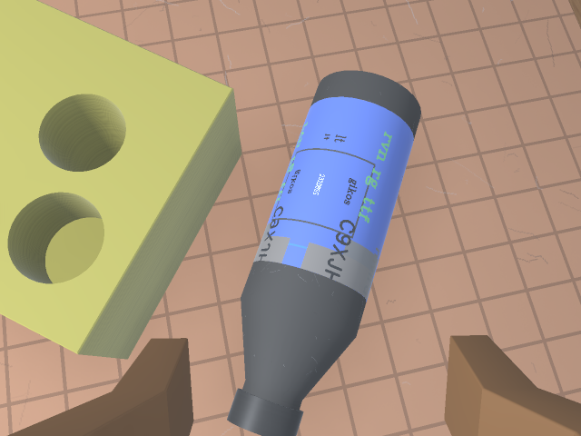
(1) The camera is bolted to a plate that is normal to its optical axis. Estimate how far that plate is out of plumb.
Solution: 73°.
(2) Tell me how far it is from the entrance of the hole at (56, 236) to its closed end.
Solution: 3.4 centimetres.
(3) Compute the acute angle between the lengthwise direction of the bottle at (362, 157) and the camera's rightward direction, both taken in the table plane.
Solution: 71°.
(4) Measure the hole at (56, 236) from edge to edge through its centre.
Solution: 3.6 centimetres.
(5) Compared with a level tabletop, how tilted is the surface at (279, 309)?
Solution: 30°.
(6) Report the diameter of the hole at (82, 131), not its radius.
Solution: 3.5 centimetres.
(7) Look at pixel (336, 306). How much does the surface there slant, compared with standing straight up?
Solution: 61°.
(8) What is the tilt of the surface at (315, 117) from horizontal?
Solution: 55°.
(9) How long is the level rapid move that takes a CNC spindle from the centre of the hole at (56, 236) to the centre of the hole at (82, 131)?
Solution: 4.4 centimetres.
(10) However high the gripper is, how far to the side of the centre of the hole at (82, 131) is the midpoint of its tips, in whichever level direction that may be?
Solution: 13.0 centimetres.
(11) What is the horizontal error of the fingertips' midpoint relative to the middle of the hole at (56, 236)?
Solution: 10.7 centimetres.
